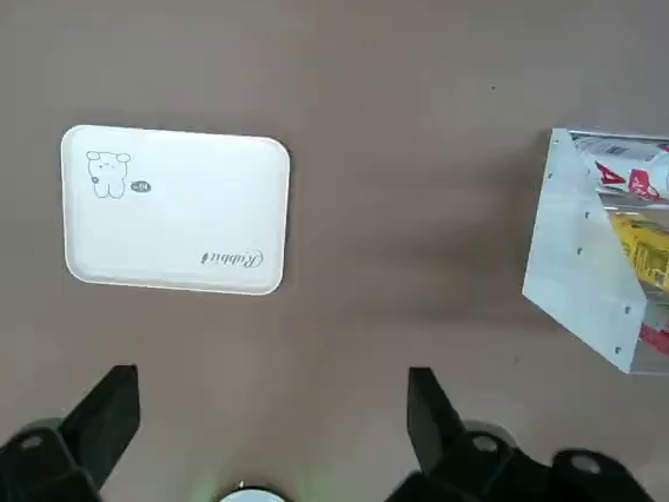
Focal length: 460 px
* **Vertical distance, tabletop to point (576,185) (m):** 0.071
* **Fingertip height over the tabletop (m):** 0.479
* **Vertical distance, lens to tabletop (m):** 0.620
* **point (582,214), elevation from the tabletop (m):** 0.093
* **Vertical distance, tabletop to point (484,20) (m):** 0.000
